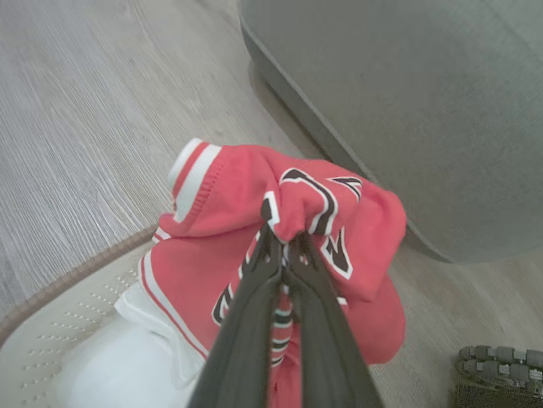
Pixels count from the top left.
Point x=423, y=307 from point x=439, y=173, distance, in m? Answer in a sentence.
Point x=423, y=307 and point x=439, y=173 are 0.283 m apart.
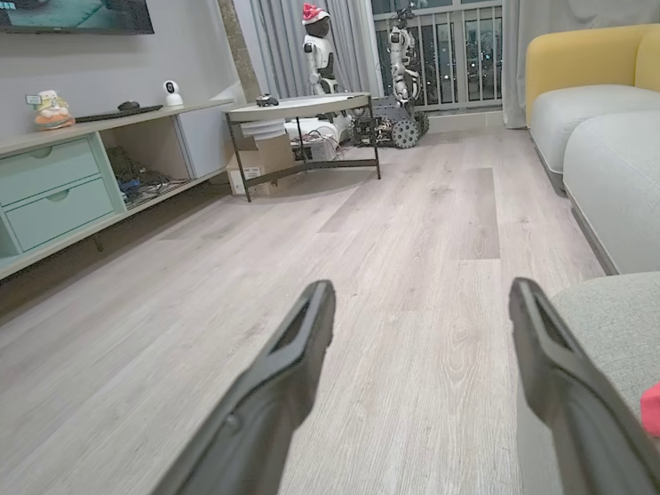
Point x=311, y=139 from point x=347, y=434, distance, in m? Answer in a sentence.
Point x=311, y=139 and point x=347, y=434 are 2.467 m apart.
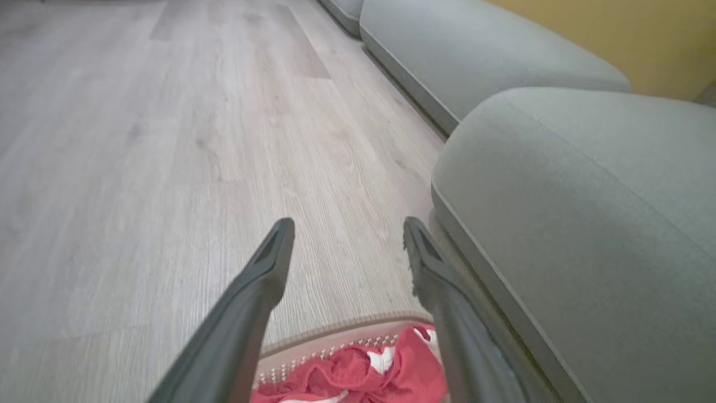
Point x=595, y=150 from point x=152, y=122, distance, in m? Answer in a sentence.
Point x=595, y=150 and point x=152, y=122 are 0.973 m apart.
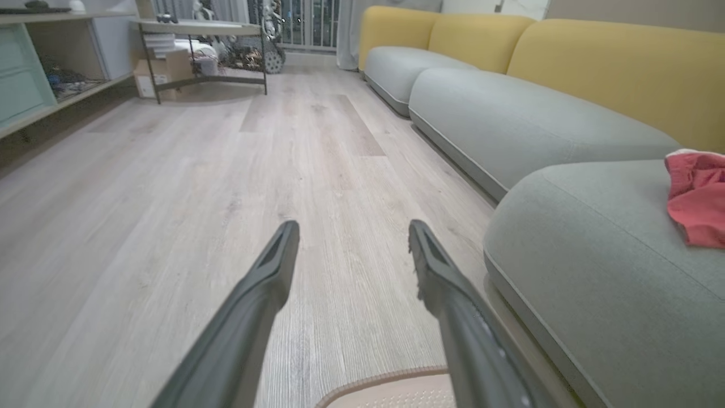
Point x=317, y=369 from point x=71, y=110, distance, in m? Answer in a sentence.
Point x=317, y=369 and point x=71, y=110 are 2.081 m apart.
